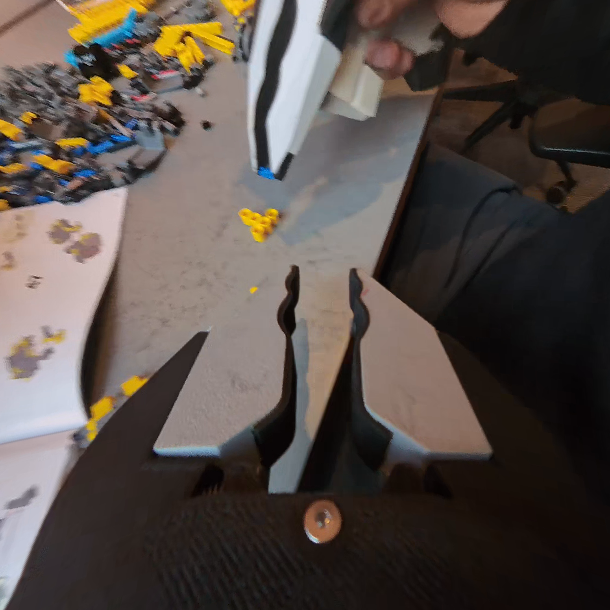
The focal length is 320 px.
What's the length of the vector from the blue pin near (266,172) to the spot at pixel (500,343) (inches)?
6.2 in
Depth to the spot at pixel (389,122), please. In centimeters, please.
25.3 cm
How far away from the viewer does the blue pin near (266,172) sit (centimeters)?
18.3 cm
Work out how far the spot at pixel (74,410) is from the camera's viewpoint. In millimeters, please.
169 mm
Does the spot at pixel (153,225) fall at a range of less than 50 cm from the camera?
yes
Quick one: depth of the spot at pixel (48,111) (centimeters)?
32.2 cm
